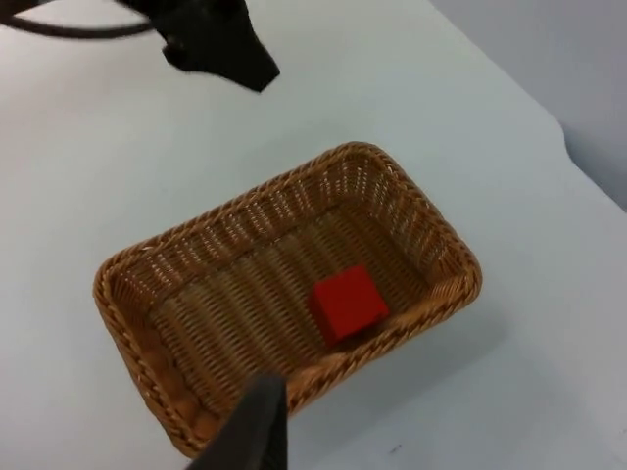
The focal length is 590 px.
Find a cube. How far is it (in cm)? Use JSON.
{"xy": [348, 305], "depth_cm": 49.9}
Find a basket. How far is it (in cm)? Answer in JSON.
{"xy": [128, 324], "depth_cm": 48.2}
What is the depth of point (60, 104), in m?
0.666
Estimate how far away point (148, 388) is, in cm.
45.5
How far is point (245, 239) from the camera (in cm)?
56.6
